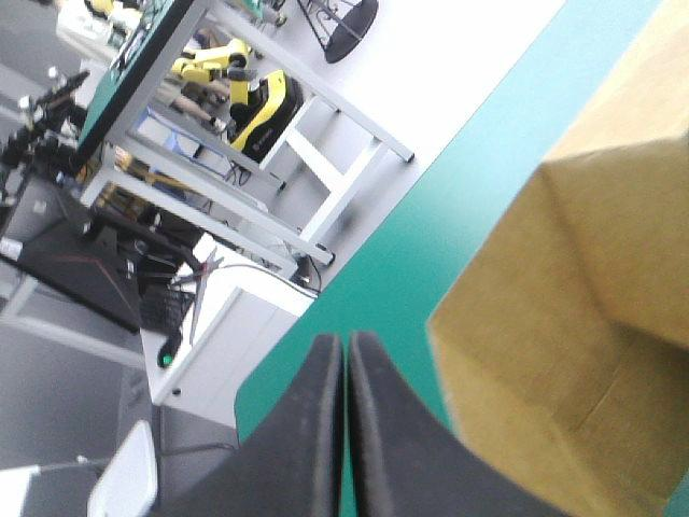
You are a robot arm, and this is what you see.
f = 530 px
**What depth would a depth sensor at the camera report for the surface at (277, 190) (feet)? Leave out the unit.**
9.8

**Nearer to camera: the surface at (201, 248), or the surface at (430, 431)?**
surface at (430, 431)

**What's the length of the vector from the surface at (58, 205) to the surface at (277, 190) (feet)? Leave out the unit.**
4.8

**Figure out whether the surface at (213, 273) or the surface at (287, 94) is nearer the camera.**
surface at (213, 273)

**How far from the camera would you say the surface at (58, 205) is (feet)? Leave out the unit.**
5.4

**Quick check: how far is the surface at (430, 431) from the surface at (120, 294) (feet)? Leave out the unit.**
4.9

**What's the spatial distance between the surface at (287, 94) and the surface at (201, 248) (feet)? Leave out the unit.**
5.2

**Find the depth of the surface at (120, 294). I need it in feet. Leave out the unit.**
4.7

